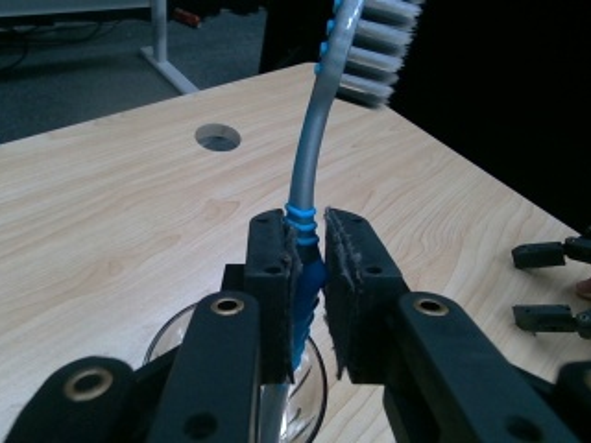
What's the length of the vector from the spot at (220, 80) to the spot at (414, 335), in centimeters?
Roughly 180.4 cm
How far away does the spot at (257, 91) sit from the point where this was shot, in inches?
Roughly 20.0 in
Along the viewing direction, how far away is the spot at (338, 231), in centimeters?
Roughly 10.3 cm
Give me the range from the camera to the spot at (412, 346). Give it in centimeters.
Roughly 6.7 cm
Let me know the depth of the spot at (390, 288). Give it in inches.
Roughly 3.1 in
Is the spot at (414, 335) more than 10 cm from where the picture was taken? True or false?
False
